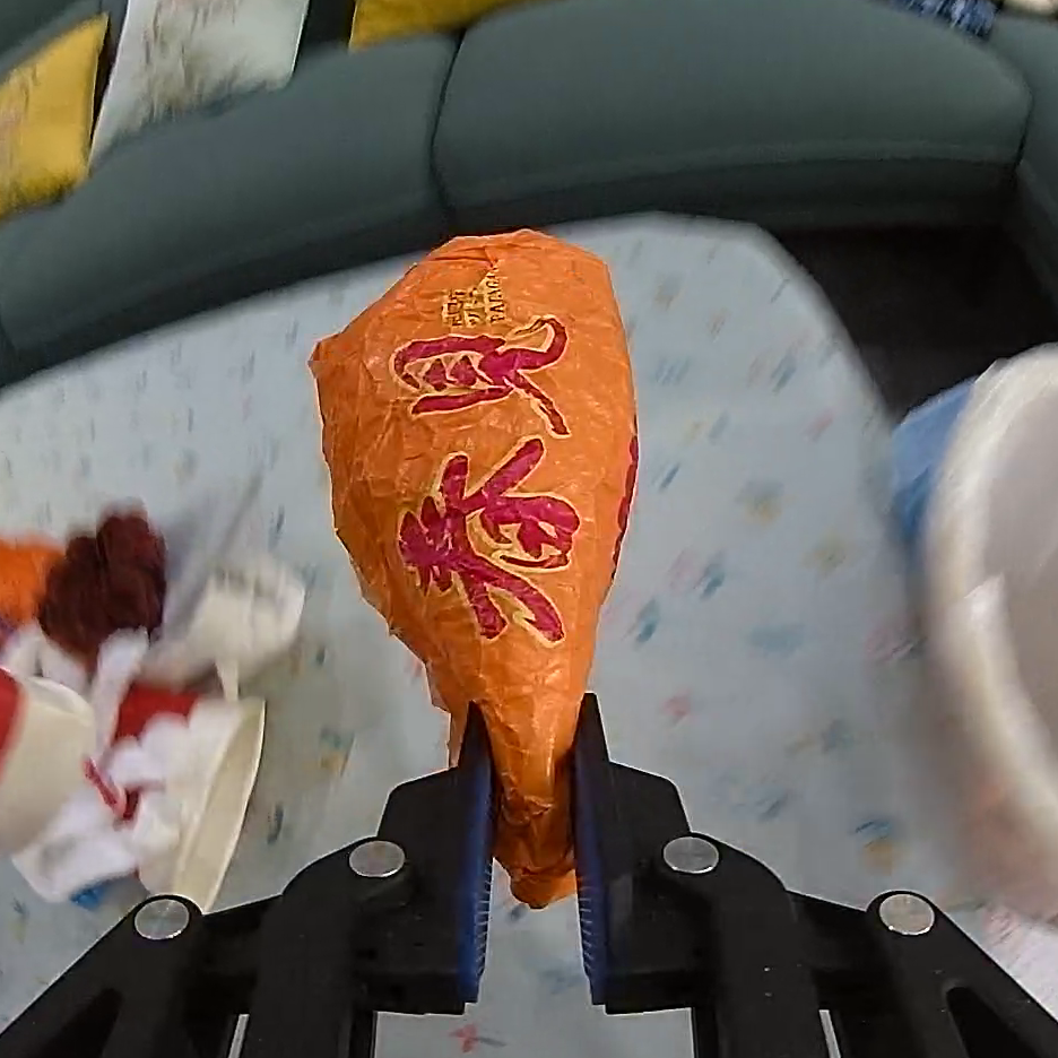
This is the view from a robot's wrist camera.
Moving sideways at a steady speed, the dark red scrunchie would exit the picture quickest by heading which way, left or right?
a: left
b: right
a
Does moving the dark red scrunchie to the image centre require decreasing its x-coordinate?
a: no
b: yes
a
